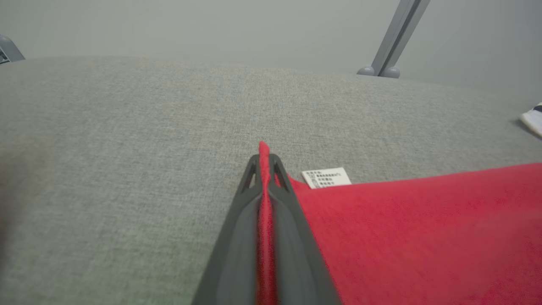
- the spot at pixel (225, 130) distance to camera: 14.6 centimeters
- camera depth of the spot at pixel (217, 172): 12.1 centimeters
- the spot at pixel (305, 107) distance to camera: 17.3 centimeters
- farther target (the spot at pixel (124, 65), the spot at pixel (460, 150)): the spot at pixel (124, 65)
